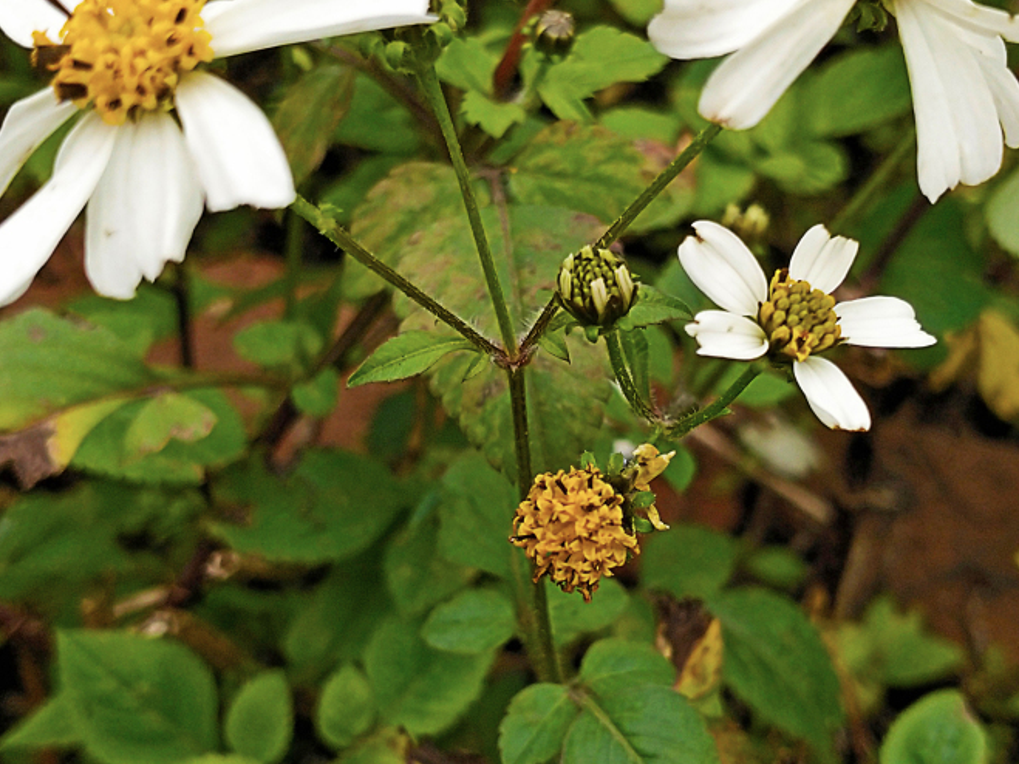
Prompt: Depth reading at the leaf stem seen at x=470, y=201? Use centimetres.
Response: 8.2 centimeters

Prompt: What's the distance from my viewpoint to the yellow disc floret seen at x=130, y=40? Use centimetres.
Response: 8.2 centimeters

